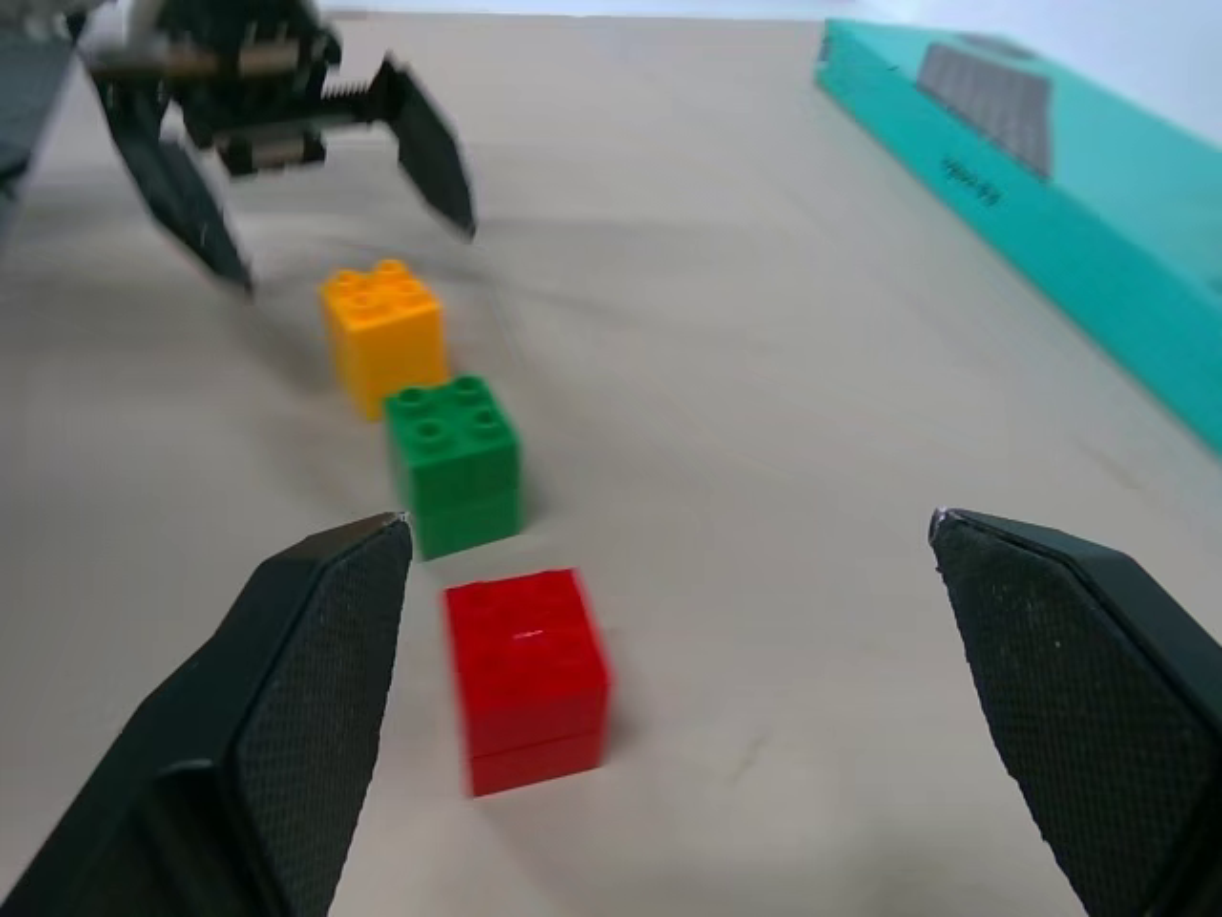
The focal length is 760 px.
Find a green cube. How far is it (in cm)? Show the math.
Location: (455, 461)
Endpoints: (439, 386), (478, 545)
Span in pixels = √((478 - 439)² + (545 - 386)²) = 164 px
Physical span ≈ 4.6 cm
Distance from the camera = focal length · physical span / span in pixels = 760 · 4.6 / 164 = 21.3 cm
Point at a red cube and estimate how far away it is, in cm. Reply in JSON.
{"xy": [529, 677], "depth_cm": 14.8}
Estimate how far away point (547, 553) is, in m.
0.219
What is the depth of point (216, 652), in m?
0.065
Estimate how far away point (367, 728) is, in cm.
8.2
